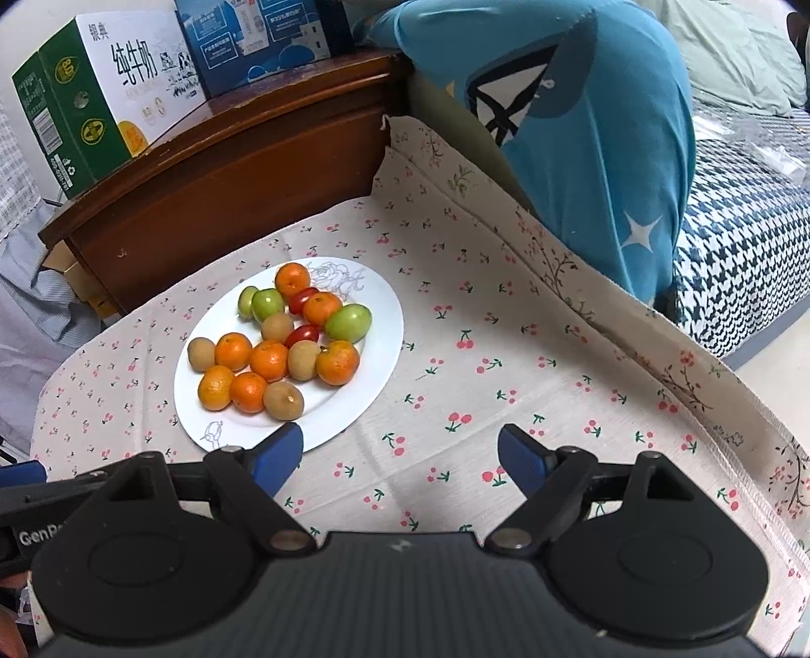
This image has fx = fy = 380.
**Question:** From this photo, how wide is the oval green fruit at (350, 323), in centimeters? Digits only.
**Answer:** 3.5

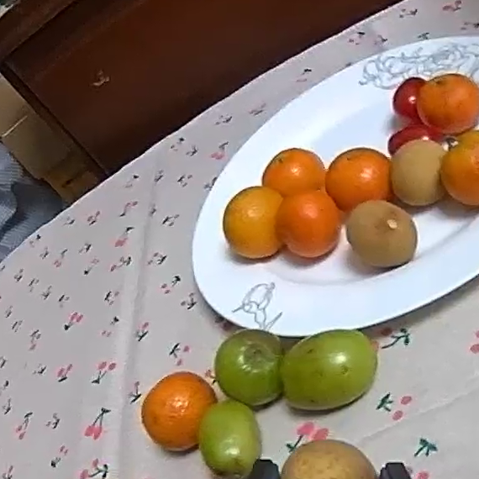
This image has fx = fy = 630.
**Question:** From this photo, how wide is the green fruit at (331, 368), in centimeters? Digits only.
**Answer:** 3.5

